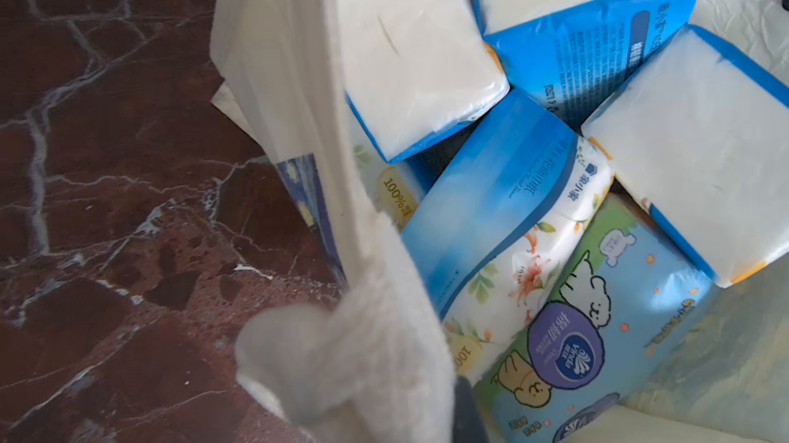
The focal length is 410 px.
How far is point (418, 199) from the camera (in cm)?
20.4
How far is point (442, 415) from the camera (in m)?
0.072
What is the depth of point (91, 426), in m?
0.248
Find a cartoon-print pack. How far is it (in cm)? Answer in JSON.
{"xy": [630, 294], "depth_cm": 18.8}
